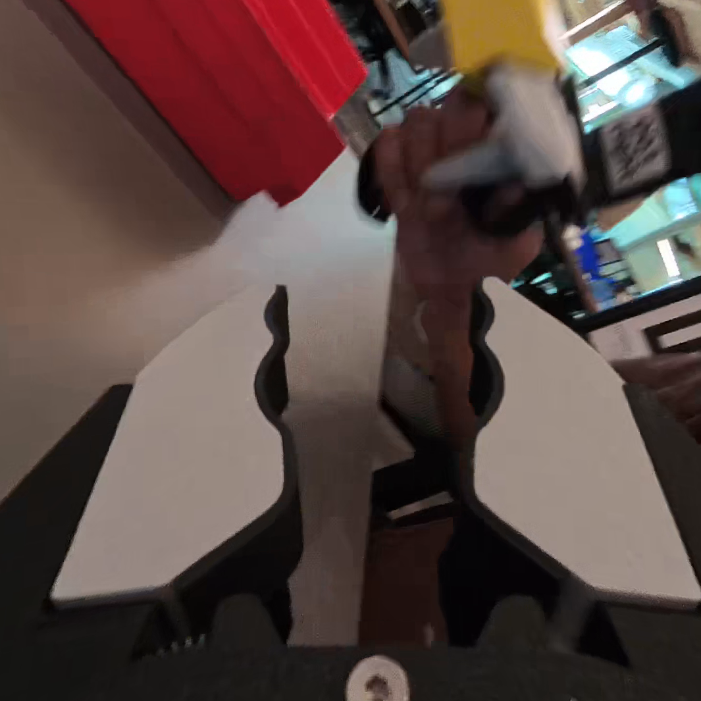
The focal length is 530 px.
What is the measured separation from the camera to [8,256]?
0.775 feet

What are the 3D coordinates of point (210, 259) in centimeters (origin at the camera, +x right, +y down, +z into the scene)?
(-9.0, -6.2, 35.4)

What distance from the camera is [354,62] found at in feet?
1.66

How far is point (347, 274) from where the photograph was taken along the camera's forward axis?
536 millimetres

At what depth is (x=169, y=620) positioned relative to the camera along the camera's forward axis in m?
0.07

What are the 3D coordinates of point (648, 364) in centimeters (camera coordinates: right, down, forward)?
(26.7, 1.0, 45.5)

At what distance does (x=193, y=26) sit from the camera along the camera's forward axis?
321 millimetres

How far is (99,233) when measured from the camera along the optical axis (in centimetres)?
28.3

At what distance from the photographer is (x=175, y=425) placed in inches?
3.38

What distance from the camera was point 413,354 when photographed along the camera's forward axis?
0.70 m

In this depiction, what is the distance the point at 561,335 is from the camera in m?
0.10
